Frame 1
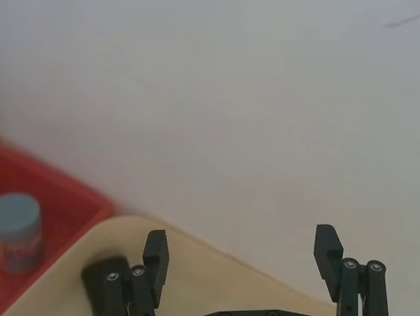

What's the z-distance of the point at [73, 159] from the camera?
41.9 centimetres
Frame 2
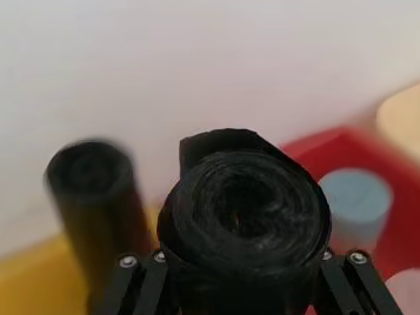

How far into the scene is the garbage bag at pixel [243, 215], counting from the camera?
13.2 centimetres
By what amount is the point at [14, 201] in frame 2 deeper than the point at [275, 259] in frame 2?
16.6 centimetres
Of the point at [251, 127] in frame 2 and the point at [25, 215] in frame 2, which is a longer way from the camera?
The point at [251, 127] in frame 2
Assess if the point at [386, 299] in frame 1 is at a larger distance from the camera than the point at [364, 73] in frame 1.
No
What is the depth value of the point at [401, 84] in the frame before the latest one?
21.8 centimetres
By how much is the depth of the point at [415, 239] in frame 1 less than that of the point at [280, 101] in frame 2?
9.1 centimetres
